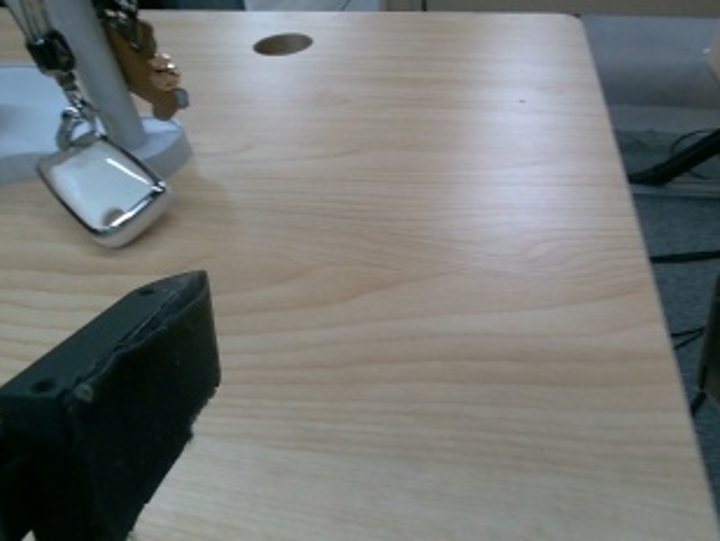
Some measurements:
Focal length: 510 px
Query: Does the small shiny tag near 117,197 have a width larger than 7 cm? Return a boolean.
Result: false
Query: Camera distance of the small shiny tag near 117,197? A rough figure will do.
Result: 0.24 m from the camera.
